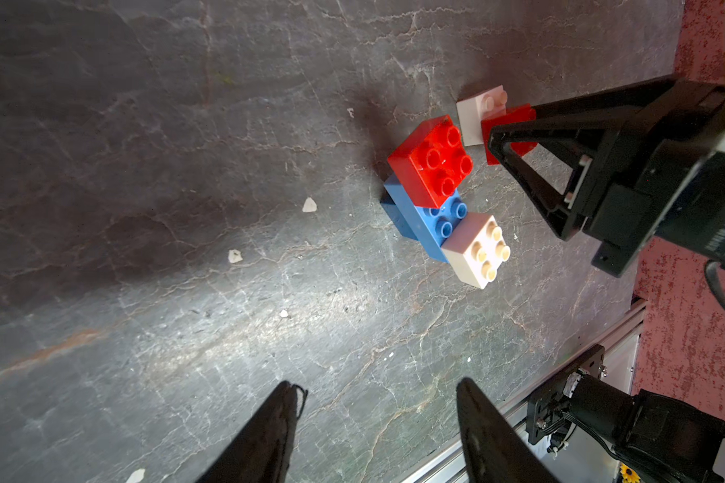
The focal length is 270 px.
With respect to the gripper, is the red square at (431, 161) located on the left or on the right?

right

How far is the white square at (479, 248) from the end of the gripper fingers?

about 9.6 cm

Left or right of the claw is the long blue brick at (441, 217)?

right

how far do I still have to push forward to be even with the long blue brick at (441, 217)

about 9.4 cm

